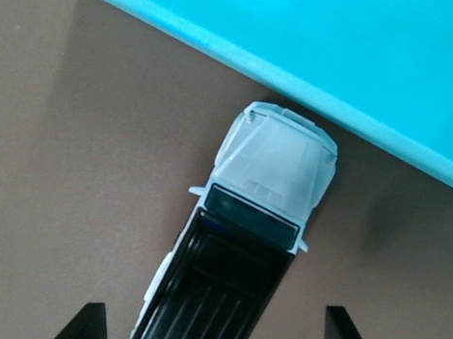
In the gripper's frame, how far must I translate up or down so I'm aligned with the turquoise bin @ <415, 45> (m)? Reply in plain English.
The up/down offset of the turquoise bin @ <415, 45> from the tool axis, in the end effector's frame, is 0.12m up.
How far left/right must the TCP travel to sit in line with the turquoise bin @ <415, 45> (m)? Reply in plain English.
In the left-right direction, the turquoise bin @ <415, 45> is displaced from the claw by 0.09m right.
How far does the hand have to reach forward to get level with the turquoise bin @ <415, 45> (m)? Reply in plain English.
The along-axis distance from the fingertips to the turquoise bin @ <415, 45> works out to 0.03m.
